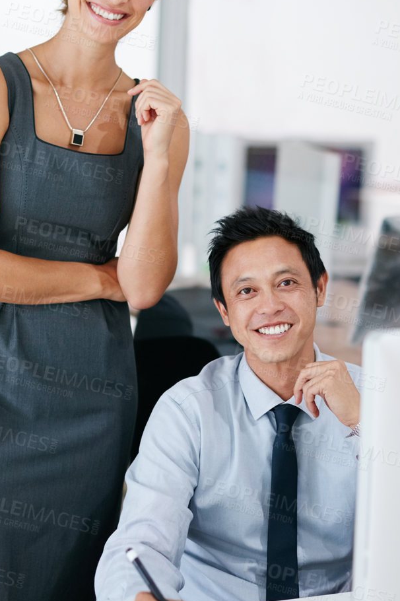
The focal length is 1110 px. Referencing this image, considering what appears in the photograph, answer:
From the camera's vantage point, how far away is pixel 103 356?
2.24 meters

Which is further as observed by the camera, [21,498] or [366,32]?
[366,32]

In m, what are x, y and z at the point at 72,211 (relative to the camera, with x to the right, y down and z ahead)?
(-0.25, -0.18, 2.19)

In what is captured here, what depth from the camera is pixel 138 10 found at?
2.17 meters

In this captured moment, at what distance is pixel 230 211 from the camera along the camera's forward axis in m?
3.23

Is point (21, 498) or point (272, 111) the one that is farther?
point (272, 111)

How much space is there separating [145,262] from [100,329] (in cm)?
17

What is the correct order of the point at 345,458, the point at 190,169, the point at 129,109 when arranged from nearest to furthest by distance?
the point at 345,458, the point at 129,109, the point at 190,169

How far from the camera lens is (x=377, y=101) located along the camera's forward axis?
3375mm

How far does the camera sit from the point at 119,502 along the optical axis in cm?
232

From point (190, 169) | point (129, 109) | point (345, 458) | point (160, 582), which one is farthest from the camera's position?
point (190, 169)

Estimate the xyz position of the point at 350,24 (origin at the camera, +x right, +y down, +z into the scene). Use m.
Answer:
(0.44, -0.82, 3.29)

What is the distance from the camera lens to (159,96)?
2188 mm

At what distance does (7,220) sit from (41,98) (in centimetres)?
25

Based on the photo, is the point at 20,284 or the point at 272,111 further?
the point at 272,111

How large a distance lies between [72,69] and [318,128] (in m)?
1.27

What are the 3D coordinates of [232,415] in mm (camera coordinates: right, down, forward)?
(57, 200, 1930)

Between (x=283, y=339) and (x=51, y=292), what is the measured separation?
0.47 m

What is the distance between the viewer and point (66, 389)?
220cm

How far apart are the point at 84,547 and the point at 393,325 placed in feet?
5.05

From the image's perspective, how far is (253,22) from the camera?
10.3 ft

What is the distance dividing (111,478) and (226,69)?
135 centimetres

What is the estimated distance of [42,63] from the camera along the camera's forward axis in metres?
2.22
